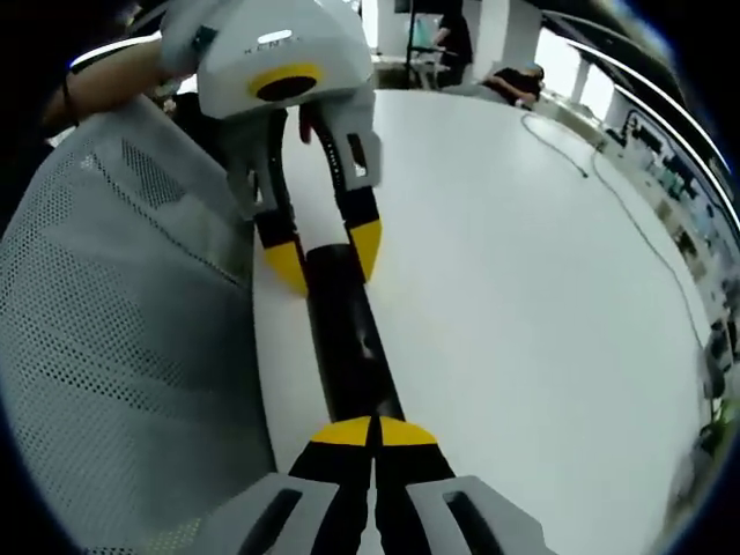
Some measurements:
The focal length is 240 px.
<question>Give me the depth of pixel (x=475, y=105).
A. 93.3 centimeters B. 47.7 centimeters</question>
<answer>B</answer>
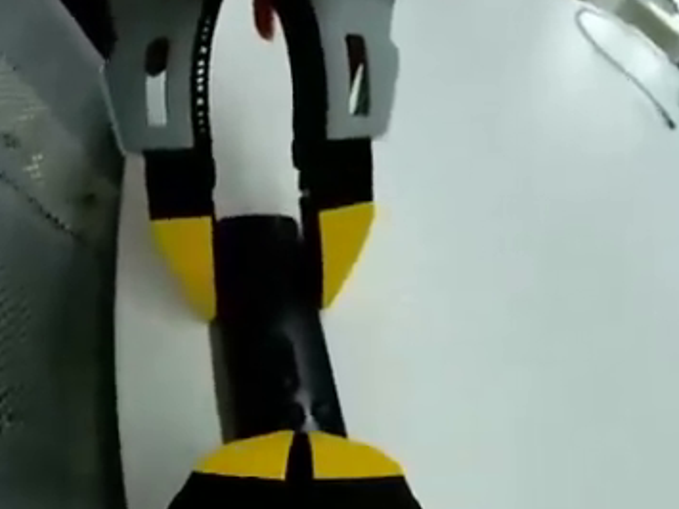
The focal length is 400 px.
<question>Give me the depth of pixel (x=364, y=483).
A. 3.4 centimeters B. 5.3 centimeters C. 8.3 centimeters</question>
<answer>C</answer>
